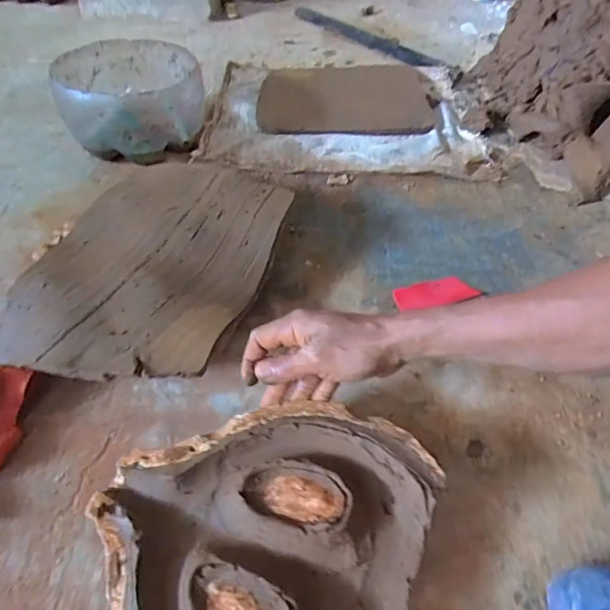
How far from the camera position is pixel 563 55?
813 mm

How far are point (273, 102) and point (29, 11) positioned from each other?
0.82m

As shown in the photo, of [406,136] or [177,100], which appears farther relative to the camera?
[406,136]

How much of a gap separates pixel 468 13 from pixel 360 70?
2.111ft

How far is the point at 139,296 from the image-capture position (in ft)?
1.65

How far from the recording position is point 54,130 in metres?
0.84

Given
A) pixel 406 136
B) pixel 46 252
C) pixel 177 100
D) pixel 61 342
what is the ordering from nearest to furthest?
pixel 61 342, pixel 46 252, pixel 177 100, pixel 406 136

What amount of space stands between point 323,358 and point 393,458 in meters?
0.12

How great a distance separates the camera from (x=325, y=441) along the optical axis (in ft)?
1.35

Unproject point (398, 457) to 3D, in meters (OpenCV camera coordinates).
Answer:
(0.081, 0.132, 0.392)

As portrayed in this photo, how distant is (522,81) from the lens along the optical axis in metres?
0.92

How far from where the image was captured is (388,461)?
0.39 m

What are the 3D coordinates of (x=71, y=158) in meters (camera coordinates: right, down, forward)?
(-0.404, -0.254, 0.782)

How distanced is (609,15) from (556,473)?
2.600 feet

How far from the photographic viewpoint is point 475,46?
115.1 cm

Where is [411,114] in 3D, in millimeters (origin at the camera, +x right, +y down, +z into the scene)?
(239, -427, 1010)

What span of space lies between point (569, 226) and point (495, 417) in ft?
1.27

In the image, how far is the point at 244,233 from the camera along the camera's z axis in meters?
0.57

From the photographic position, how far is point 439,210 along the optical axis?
72.2 centimetres

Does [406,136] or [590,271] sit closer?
[590,271]

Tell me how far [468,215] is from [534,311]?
1.397ft

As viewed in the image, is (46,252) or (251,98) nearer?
(46,252)

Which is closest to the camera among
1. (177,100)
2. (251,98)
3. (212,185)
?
(212,185)
